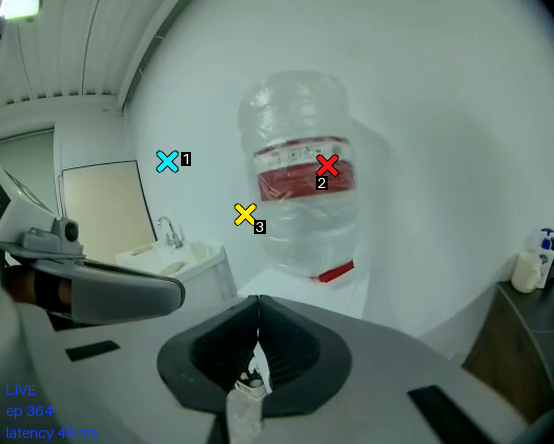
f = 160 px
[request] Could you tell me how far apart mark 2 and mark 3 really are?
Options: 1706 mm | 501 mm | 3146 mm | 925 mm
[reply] 501 mm
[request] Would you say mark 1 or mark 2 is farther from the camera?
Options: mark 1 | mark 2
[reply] mark 1
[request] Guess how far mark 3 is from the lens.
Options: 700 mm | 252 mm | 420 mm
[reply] 700 mm
